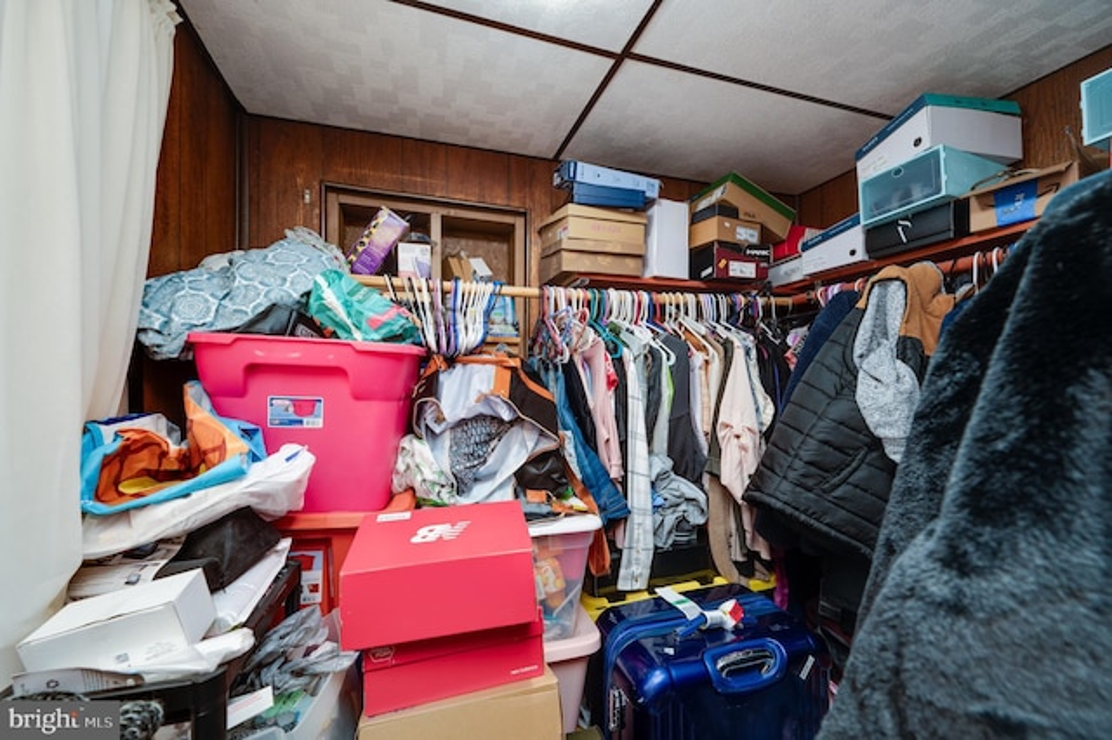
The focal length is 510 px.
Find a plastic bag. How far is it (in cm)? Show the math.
Position in the image: (205, 506)
Edges: (82, 546), (311, 471)
Size in the image = √((311 - 82)² + (546 - 471)²) = 241 px
True size ≈ 44.7 cm
Depth = focal length × true size / size in the image = 510 × 44.7 / 241 = 94.6 cm
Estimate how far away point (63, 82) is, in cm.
86.0
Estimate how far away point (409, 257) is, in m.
1.767
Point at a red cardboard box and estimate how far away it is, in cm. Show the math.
Position in the image: (436, 574)
Edges: (341, 601), (532, 551)
Size in the image = √((532 - 341)² + (601 - 551)²) = 197 px
True size ≈ 38.6 cm
Depth = focal length × true size / size in the image = 510 × 38.6 / 197 = 99.9 cm
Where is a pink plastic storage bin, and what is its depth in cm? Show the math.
Position in the image: (318, 405)
Edges: (190, 334), (397, 449)
Size in the image = √((397 - 190)² + (449 - 334)²) = 237 px
True size ≈ 56.9 cm
Depth = focal length × true size / size in the image = 510 × 56.9 / 237 = 122.4 cm
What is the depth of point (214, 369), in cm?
115.6
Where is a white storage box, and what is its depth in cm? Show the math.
Position in the image: (124, 626)
Edges: (19, 655), (211, 601)
Size in the image = √((211 - 19)² + (655 - 601)²) = 199 px
True size ≈ 28.9 cm
Depth = focal length × true size / size in the image = 510 × 28.9 / 199 = 74.1 cm
